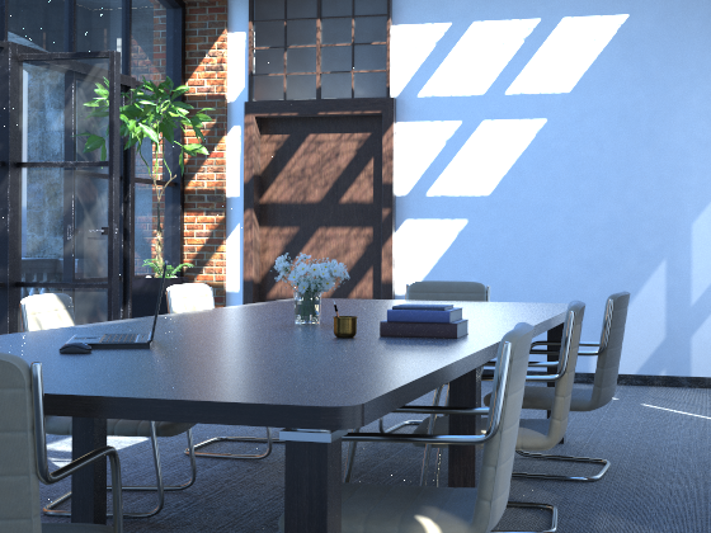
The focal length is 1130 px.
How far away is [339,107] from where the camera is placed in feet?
32.4

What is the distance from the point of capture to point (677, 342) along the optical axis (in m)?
9.14

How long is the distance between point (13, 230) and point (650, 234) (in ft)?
16.3

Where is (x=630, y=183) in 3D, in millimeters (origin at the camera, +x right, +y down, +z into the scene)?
(2280, -689, 9229)

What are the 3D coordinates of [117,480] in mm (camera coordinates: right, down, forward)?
(-615, 554, 2958)

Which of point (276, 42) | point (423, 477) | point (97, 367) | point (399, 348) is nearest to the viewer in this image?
point (97, 367)

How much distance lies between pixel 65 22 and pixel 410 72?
293 cm

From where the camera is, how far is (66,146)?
783 cm

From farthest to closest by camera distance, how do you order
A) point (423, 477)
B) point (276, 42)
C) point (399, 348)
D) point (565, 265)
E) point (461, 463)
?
point (276, 42)
point (565, 265)
point (423, 477)
point (461, 463)
point (399, 348)

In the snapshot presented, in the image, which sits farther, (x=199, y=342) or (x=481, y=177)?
(x=481, y=177)

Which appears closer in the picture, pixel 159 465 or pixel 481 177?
pixel 159 465

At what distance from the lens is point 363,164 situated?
32.7 feet

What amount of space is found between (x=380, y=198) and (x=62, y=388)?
7.37 m

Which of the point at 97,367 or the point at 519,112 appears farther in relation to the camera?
the point at 519,112

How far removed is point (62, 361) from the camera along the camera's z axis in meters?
3.31

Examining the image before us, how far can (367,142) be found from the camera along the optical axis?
9.96 metres

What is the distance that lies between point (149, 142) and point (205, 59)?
3.28 ft

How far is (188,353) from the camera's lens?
354 cm

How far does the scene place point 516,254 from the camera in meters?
9.53

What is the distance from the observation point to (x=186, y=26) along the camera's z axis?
1036 cm

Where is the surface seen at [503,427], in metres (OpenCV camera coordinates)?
(0.40, 0.43, 3.01)

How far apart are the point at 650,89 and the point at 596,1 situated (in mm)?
871

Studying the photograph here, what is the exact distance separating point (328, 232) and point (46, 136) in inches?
117
